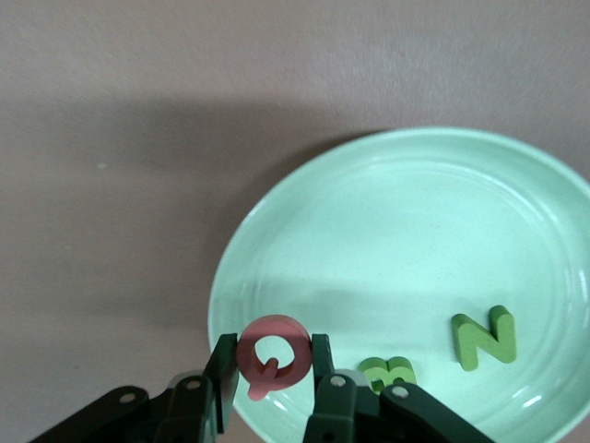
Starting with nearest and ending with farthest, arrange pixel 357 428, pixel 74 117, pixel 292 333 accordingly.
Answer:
pixel 357 428 < pixel 292 333 < pixel 74 117

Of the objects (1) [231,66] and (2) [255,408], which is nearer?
(1) [231,66]

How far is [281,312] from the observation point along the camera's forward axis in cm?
19.2

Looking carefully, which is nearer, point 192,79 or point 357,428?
point 357,428

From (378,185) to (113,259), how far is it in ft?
0.48

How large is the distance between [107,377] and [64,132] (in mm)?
147

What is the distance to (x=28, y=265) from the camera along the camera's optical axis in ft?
0.65

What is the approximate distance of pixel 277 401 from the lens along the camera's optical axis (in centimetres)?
20.0

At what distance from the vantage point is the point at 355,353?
0.20 m

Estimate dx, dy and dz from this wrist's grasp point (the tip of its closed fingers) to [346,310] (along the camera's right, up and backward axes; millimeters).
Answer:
(37, 13, -28)

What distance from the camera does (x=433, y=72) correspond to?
160mm

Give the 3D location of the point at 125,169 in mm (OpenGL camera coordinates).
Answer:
(-87, 27, -180)

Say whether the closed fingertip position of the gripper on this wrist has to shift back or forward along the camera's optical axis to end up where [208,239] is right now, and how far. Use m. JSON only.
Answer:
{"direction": "forward", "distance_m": 0.024}

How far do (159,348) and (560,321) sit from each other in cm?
22.1

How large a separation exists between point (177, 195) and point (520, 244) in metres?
0.17

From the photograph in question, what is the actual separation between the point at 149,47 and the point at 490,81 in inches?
6.14

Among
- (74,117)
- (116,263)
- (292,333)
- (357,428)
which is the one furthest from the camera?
(116,263)

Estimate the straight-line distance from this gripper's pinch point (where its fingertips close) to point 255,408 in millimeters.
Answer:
50

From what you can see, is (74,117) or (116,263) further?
(116,263)

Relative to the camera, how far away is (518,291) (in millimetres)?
184

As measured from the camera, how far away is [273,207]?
157mm

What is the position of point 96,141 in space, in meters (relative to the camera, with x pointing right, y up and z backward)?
(-0.100, 0.040, -0.176)

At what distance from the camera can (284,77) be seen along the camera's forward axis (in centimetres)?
16.3

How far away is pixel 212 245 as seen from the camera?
0.19 m

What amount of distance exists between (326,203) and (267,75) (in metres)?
0.07

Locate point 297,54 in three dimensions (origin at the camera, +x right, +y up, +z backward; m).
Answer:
(0.000, 0.076, -0.160)

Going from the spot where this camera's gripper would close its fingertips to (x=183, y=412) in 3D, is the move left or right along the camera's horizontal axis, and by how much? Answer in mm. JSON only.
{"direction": "left", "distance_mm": 21}
